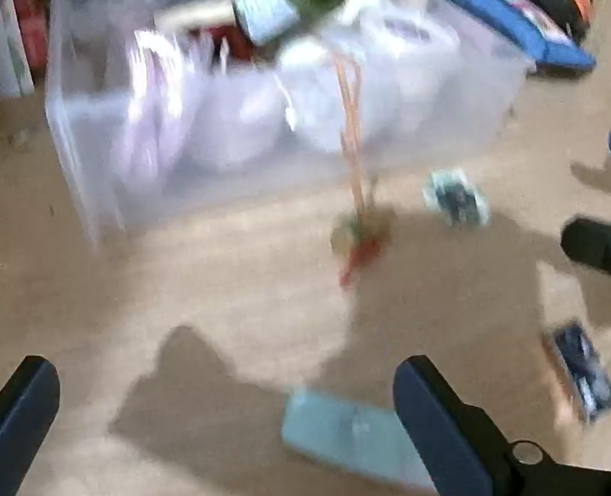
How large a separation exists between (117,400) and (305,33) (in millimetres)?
189

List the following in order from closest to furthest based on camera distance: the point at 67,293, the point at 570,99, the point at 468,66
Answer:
the point at 67,293 → the point at 468,66 → the point at 570,99

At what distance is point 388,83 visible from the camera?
186 millimetres

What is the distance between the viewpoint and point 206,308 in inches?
6.86

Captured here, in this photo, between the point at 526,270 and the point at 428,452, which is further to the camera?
the point at 526,270

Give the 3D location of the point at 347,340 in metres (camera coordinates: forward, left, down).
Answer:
(0.175, -0.017, 0.037)

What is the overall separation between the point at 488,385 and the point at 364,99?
0.135m

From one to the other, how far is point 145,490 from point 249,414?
46mm

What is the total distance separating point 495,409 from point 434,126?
0.481 ft

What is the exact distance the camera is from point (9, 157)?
214 millimetres

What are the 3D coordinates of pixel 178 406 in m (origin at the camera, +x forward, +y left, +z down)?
(0.147, 0.044, 0.058)

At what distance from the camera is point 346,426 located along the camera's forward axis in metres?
0.138

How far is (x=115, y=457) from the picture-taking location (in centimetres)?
13.0

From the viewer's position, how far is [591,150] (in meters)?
0.311

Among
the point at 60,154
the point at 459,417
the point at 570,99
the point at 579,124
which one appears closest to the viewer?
the point at 459,417

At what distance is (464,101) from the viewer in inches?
8.67

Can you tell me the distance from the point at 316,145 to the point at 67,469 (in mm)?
172

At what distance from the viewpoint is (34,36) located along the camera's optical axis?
238mm

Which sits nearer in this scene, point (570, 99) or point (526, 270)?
point (526, 270)

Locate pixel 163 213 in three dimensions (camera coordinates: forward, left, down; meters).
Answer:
(0.193, 0.064, -0.016)

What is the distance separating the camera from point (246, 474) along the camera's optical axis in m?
0.135

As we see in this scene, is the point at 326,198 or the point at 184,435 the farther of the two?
the point at 326,198

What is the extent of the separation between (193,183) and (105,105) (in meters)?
0.060
